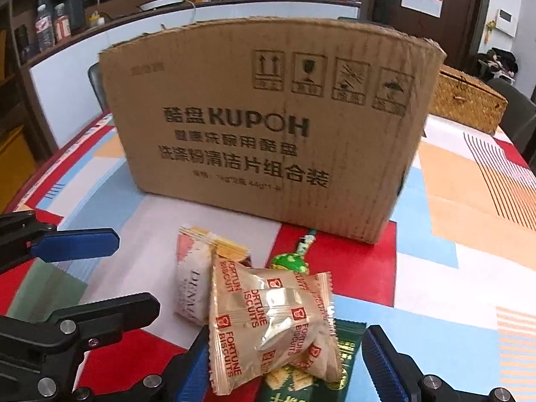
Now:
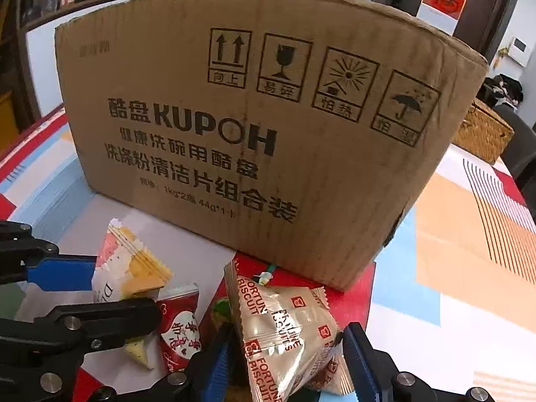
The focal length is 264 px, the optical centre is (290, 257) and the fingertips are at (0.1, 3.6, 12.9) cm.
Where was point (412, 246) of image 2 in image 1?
[425, 207]
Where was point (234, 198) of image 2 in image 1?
[279, 174]
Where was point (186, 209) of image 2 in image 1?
[237, 192]
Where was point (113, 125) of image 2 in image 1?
[168, 129]
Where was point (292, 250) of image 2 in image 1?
[328, 212]
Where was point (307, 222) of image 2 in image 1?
[337, 186]
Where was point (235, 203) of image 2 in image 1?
[280, 179]
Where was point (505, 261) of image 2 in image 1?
[512, 216]
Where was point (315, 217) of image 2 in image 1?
[343, 181]
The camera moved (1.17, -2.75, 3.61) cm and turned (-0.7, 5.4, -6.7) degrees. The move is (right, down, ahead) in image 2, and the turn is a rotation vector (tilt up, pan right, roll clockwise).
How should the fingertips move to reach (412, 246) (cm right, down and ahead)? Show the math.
Same point in image 1: (425, 207)
Lens distortion: too large to triangulate
Depth ≈ 20.7 cm
Right of the camera ≈ 10.4 cm
Down from the camera ≈ -1.0 cm
Offset = (right, down, depth) − fingertips = (10.4, -1.0, 20.7) − (0.1, 3.6, 12.9) = (10.3, -4.6, 7.8) cm
Between the fingers? no
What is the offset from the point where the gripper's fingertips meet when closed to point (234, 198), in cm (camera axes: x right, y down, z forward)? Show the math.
Same point in image 1: (279, 174)
Lens distortion: small
With the camera's turn undone = (279, 174) rotated by (0.7, -5.4, 6.7) degrees = (264, 168)
Shift in x = 264 − 234 = 30 px
Pixels from centre = 264 − 290 = -26 px
Depth = (focal length × move right − pixels from centre × move ahead) / shift = (264 × 1.17 − (-26) × 3.61) / 30 = (308.88 − (-93.86)) / 30 = 402.74 / 30 = 13.4 cm
Right of the camera = (x − centre x) × depth / focal length = (234 − 290) × 13.4 / 264 = -2.8 cm
Down from the camera = (y − centre y) × depth / focal length = (198 − 257) × 13.4 / 264 = -3.0 cm
Offset = (right, down, depth) − fingertips = (-2.8, -3.0, 13.4) − (0.1, 3.6, 12.9) = (-2.9, -6.6, 0.5) cm
Between the fingers? no
